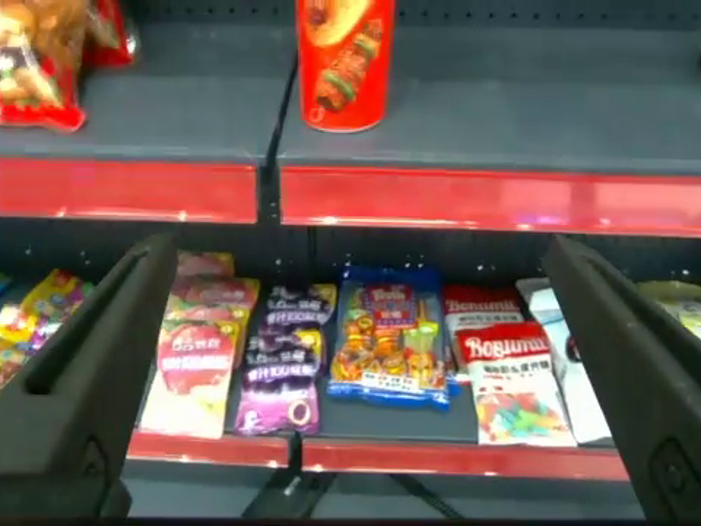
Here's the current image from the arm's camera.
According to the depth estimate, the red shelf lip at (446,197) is 32.8 centimeters from the camera.
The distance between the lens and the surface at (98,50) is 45.8 centimeters.
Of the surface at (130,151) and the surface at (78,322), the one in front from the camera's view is the surface at (78,322).
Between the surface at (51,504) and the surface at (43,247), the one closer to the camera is the surface at (51,504).
